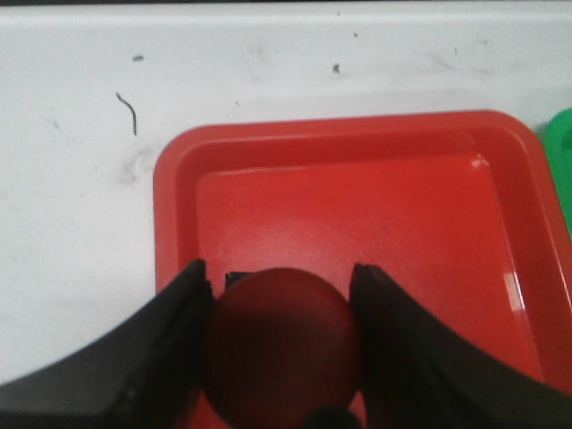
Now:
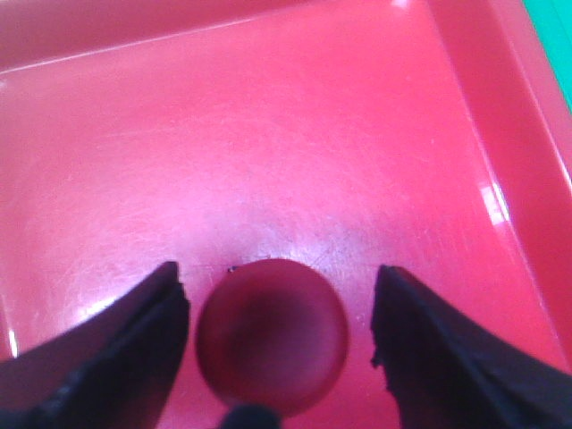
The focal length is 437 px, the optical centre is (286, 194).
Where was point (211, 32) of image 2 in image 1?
[348, 167]
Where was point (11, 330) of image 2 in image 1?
hidden
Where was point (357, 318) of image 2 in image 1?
hidden
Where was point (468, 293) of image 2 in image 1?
hidden
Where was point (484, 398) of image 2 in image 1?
on the gripper
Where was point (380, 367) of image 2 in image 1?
hidden
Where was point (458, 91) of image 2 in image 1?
[506, 230]
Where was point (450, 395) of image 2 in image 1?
on the gripper
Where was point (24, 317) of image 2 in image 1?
hidden
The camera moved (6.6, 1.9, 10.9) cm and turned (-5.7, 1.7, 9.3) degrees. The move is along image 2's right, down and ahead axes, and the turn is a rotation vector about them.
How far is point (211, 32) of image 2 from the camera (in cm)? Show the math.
Same point in image 1: (348, 167)
Lens distortion: small
With the camera's turn undone = (348, 167) rotated by (5.7, -1.7, -9.3) degrees = (327, 115)
Shift in x = 327 - 211 = 116 px
Pixels from centre = 327 - 286 = 41 px
Depth = (focal length * move right - pixels from centre * move ahead) / shift = (437 * 6.6 - 41 * 10.9) / 116 = (2884.2 - 446.9) / 116 = 2437.3 / 116 = 21.0 cm
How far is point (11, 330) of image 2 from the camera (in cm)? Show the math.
Same point in image 1: hidden, so can't triangulate
Depth: about 17.3 cm
